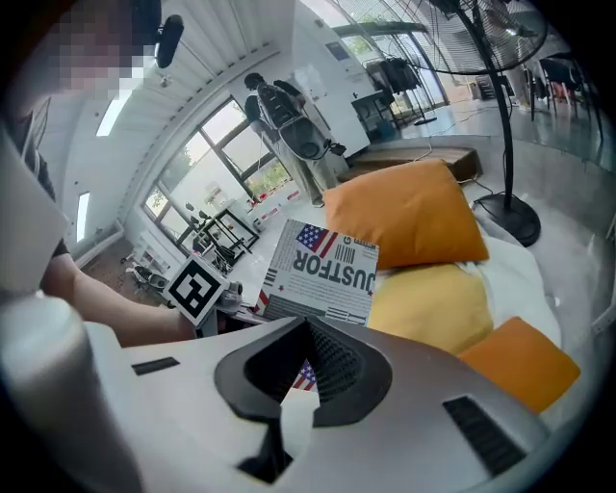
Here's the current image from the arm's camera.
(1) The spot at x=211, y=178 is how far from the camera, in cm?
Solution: 268.6
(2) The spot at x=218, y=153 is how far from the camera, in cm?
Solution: 246.5
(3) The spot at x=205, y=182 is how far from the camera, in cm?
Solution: 270.2
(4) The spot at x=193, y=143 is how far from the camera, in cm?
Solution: 227.8
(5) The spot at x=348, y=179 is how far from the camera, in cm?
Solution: 184.0
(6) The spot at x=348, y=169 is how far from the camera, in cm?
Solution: 220.2
